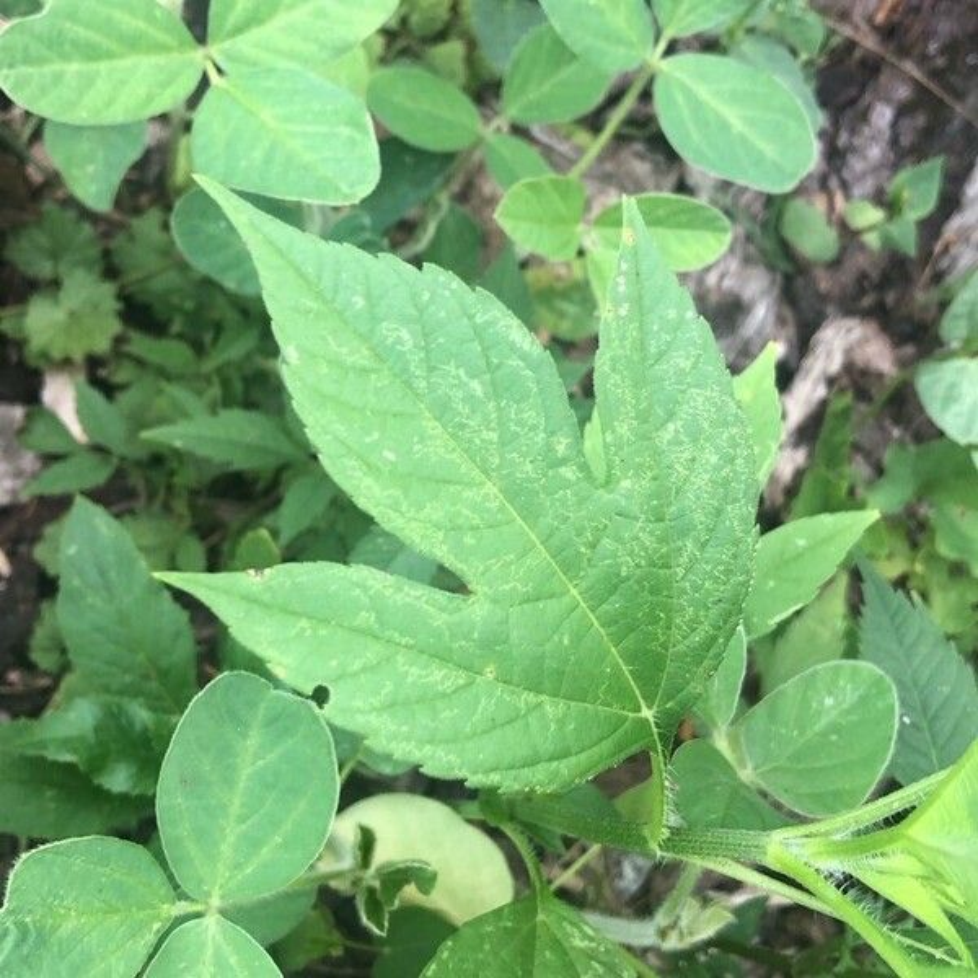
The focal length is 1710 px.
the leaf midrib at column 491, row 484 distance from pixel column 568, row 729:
4.6 centimeters
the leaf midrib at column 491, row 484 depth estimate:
28.8 centimeters
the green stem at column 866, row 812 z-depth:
29.1 centimeters
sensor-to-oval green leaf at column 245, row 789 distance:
32.4 centimeters
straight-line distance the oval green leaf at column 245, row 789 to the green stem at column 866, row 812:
11.5 centimeters
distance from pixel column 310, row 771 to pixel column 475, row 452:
7.7 centimeters
